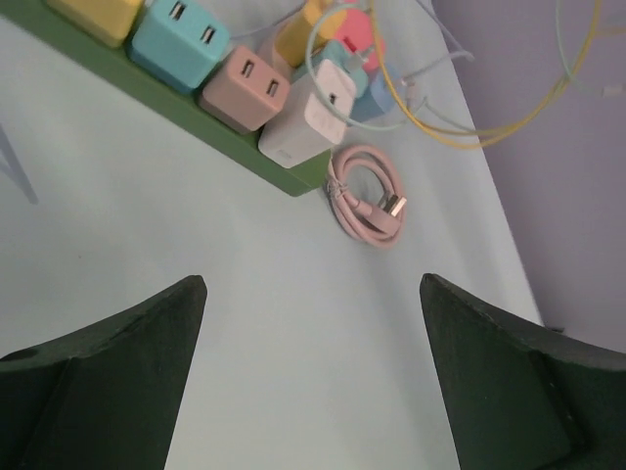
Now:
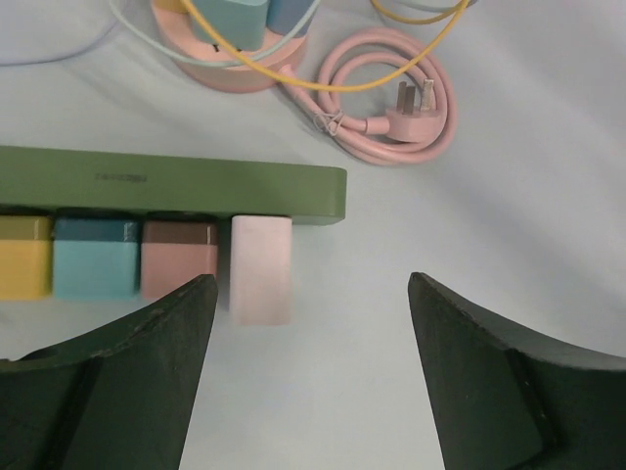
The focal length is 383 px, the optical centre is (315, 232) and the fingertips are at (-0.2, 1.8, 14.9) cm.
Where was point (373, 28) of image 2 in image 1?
[377, 148]
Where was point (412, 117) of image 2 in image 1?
[388, 214]
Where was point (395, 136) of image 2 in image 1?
[372, 221]
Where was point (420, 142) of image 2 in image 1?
[385, 233]
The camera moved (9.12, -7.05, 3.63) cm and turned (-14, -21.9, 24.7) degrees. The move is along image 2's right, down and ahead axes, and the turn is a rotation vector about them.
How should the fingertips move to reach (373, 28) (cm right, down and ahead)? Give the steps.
In image 1: (377, 148)
Lens distortion: small
Corrected for the turn = (377, 148) rotated by (14, 21.9, -24.7) degrees = (479, -35)
Parallax in x = 479 - 373 = 106 px
Pixels from centre = 479 - 315 = 164 px
Depth = (focal length × move right - pixels from centre × move ahead) / parallax = (383 × 9.12 - 164 × 3.63) / 106 = (3492.96 - 595.32) / 106 = 2897.64 / 106 = 27.3 cm
Right of the camera = (x - centre x) × depth / focal length = (373 - 315) × 27.3 / 383 = 4.1 cm
Down from the camera = (y - centre y) × depth / focal length = (28 - 232) × 27.3 / 383 = -14.5 cm
From the fingertips = (right, down, depth) - fingertips = (4.1, -14.5, 27.3) - (-0.2, 1.8, 14.9) = (4.3, -16.3, 12.4) cm
If I closed now, would that point be between the fingertips? no
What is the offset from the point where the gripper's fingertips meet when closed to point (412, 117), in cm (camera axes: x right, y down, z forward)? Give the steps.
In image 1: (388, 214)
Lens distortion: small
Corrected for the turn = (388, 214) rotated by (14, 21.9, -24.7) degrees = (524, 36)
Parallax in x = 524 - 412 = 112 px
Pixels from centre = 524 - 315 = 209 px
Depth = (focal length × move right - pixels from centre × move ahead) / parallax = (383 × 9.12 - 209 × 3.63) / 112 = (3492.96 - 758.67) / 112 = 2734.29 / 112 = 24.4 cm
Right of the camera = (x - centre x) × depth / focal length = (412 - 315) × 24.4 / 383 = 6.2 cm
Down from the camera = (y - centre y) × depth / focal length = (117 - 232) × 24.4 / 383 = -7.3 cm
From the fingertips = (right, down, depth) - fingertips = (6.2, -7.3, 24.4) - (-0.2, 1.8, 14.9) = (6.4, -9.1, 9.5) cm
If I closed now, would that point be between the fingertips? no
